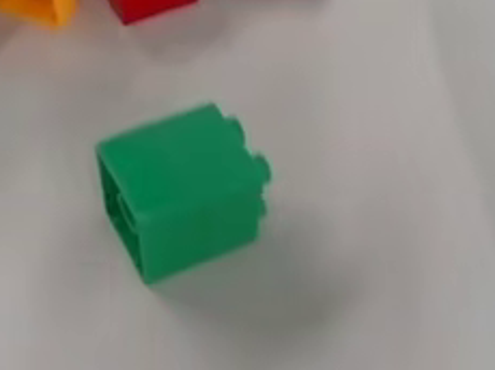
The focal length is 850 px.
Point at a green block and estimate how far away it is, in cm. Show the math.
Location: (184, 183)
Endpoints: (160, 122), (214, 255)
Size in pixels = √((214 − 160)² + (255 − 122)²) = 144 px
Real size ≈ 4.0 cm
Distance from the camera = focal length × real size ÷ size in pixels = 850 × 4.0 ÷ 144 = 23.6 cm
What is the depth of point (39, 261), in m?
0.243
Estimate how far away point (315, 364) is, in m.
0.229
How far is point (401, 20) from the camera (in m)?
0.304
